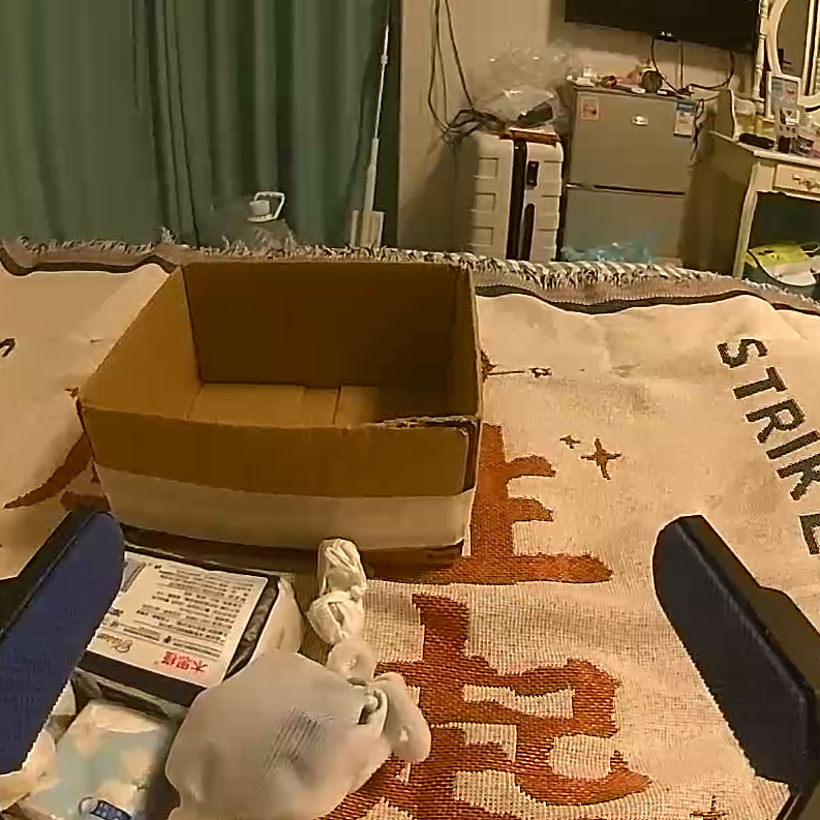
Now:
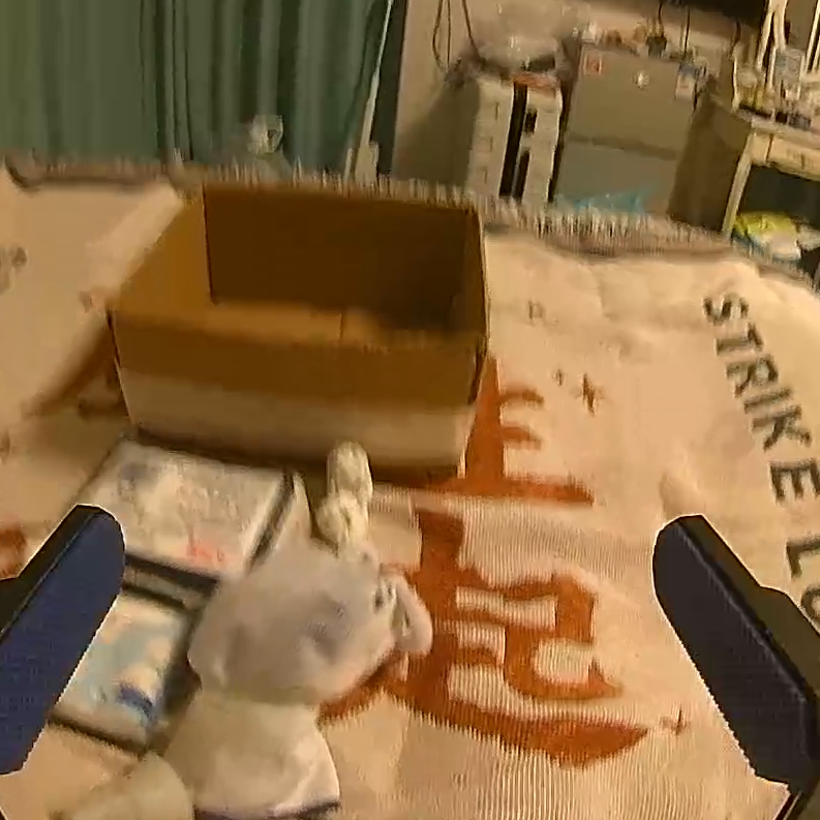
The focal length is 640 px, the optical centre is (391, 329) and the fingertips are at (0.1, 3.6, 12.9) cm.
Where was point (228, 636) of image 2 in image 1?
[200, 755]
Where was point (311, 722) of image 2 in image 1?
out of view
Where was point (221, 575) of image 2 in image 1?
[200, 683]
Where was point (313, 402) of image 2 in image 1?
[301, 491]
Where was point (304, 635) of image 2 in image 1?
[279, 754]
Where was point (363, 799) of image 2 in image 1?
out of view
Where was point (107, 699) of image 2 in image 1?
[82, 813]
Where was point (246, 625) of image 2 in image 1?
[218, 744]
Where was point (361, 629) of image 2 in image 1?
[342, 745]
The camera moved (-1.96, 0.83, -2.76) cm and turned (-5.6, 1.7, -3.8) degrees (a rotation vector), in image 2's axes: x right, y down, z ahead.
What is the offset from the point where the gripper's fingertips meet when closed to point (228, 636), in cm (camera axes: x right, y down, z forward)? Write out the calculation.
In image 1: (200, 755)
Lens distortion: too large to triangulate
Estimated depth ≈ 22.6 cm
Right of the camera ≈ -6.5 cm
Down from the camera ≈ 12.1 cm
Offset = (right, down, depth) − fingertips = (-6.5, 12.1, 22.6) − (0.1, 3.6, 12.9) = (-6.6, 8.5, 9.7) cm
Between the fingers? no
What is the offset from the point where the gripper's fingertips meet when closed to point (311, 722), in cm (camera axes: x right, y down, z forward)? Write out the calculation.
In image 1: out of view, so can't triangulate
Estimated depth ≈ 22.0 cm
Right of the camera ≈ -3.2 cm
Down from the camera ≈ 15.7 cm
Offset = (right, down, depth) − fingertips = (-3.2, 15.7, 22.0) − (0.1, 3.6, 12.9) = (-3.3, 12.1, 9.1) cm
Between the fingers? no
